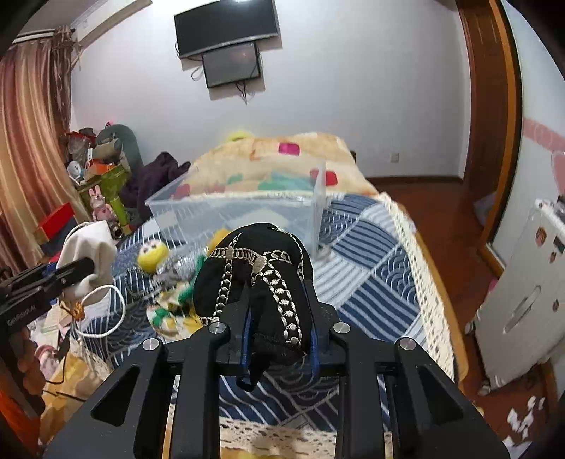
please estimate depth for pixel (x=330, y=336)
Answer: I'd estimate 7.4 centimeters.
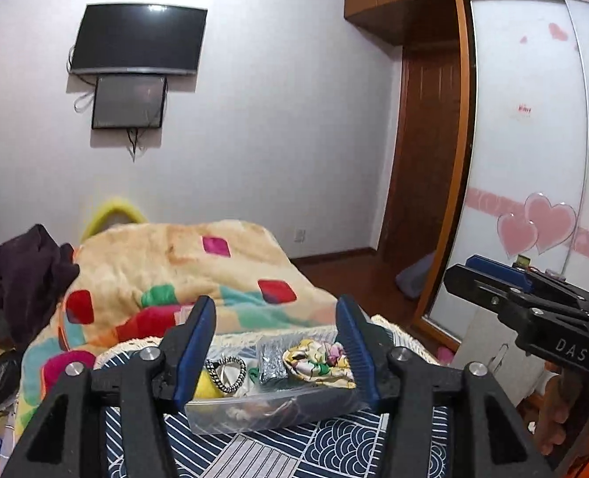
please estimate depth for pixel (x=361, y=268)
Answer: I'd estimate 223.7 centimeters.
